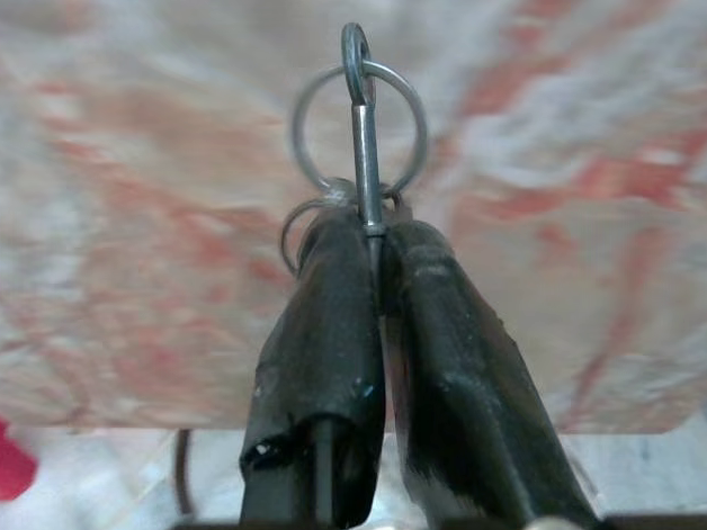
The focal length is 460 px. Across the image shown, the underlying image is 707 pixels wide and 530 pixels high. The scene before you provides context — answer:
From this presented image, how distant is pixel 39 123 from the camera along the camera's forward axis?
271mm

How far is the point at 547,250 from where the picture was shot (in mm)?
324

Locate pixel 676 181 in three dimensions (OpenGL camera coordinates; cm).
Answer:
(20.5, 5.3, -28.5)

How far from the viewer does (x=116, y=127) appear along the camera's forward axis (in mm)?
271

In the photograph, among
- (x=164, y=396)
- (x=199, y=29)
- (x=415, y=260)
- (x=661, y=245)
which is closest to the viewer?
(x=415, y=260)

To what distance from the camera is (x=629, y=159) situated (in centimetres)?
27.5

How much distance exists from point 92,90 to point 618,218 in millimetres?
339

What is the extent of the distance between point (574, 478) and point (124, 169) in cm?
30.4

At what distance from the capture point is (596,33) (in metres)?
0.23

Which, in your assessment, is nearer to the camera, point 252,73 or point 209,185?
point 252,73

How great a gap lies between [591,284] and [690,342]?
0.421ft

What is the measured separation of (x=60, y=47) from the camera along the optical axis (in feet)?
0.79

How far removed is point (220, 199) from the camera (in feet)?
0.99

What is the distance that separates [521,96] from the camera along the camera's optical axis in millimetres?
250

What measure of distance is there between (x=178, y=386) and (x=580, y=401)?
406 millimetres

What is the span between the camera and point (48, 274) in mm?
357

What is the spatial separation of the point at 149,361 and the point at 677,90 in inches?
18.01

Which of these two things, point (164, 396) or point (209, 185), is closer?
point (209, 185)

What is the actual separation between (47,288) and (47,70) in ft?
0.63

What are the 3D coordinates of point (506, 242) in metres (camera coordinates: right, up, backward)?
(0.107, 0.016, -0.319)

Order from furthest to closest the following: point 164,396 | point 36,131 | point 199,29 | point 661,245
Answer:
1. point 164,396
2. point 661,245
3. point 36,131
4. point 199,29

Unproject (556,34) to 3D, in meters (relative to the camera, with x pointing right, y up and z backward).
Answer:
(0.104, 0.118, -0.229)

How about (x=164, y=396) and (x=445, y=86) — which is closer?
(x=445, y=86)
